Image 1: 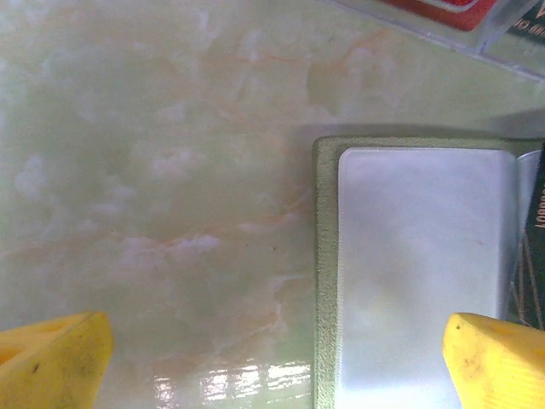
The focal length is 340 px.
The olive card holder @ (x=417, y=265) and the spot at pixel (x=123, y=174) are 4.4 in apart.
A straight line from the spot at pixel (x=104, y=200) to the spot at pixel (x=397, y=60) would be 4.7 in long.
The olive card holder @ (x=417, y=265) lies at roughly 4.8 in from the camera.
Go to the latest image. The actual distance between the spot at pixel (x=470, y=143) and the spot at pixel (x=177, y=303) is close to 4.8 in.
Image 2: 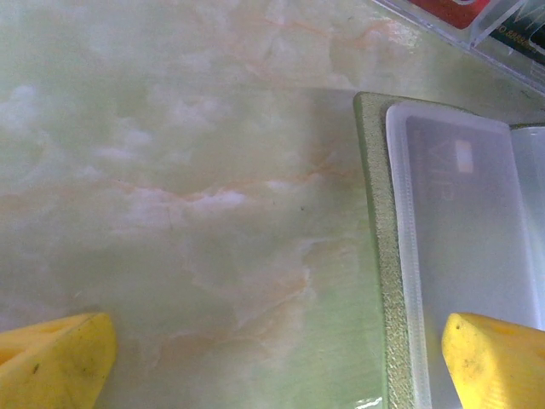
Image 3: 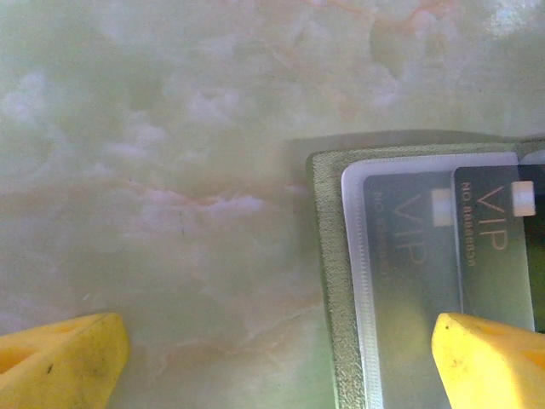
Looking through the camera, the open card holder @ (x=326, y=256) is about 3.8 in away.
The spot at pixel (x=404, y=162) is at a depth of 3.9 in.
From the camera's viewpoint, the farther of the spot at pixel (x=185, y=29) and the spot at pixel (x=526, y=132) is the spot at pixel (x=526, y=132).
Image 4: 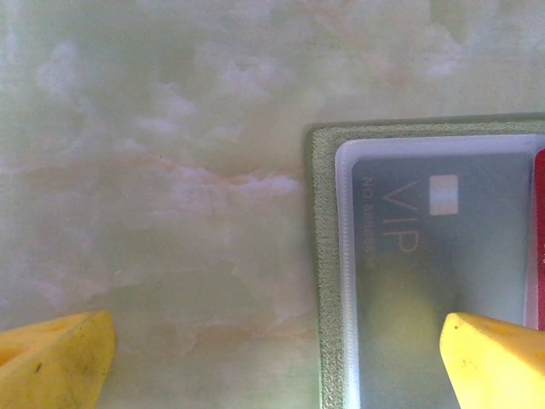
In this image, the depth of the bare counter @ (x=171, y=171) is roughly 3.7 in.
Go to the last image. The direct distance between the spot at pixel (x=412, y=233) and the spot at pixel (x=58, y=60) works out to 4.3 in.
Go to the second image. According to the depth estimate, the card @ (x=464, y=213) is 4.3 in from the camera.
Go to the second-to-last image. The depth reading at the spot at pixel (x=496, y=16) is 4.8 in.
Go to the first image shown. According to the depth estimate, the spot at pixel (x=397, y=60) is 4.9 in from the camera.
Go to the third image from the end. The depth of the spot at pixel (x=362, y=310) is 4.6 in.
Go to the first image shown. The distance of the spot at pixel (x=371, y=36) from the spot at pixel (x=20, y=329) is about 5.6 in.
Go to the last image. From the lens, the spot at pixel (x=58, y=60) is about 3.5 in away.
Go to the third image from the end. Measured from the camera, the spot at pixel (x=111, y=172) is 4.0 in away.
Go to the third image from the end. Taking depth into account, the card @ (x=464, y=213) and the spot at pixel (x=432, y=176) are 0.7 in apart.
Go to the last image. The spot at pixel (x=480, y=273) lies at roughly 3.9 in from the camera.
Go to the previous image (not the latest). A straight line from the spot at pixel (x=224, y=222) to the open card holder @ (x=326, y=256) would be 1.2 in long.
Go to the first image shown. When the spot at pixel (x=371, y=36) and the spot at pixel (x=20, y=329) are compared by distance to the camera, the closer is the spot at pixel (x=20, y=329).
